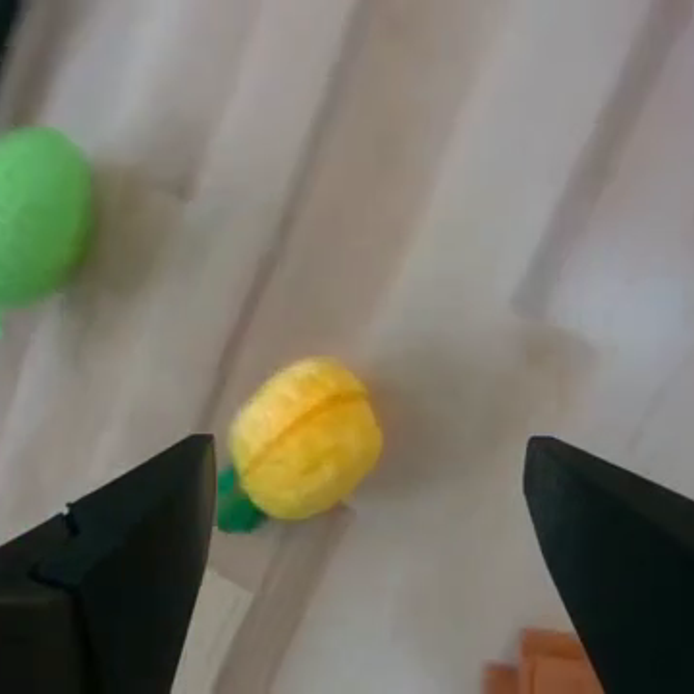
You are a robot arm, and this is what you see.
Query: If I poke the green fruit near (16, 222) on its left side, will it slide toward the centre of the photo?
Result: Yes.
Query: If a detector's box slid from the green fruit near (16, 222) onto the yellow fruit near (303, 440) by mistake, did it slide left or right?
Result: Right.
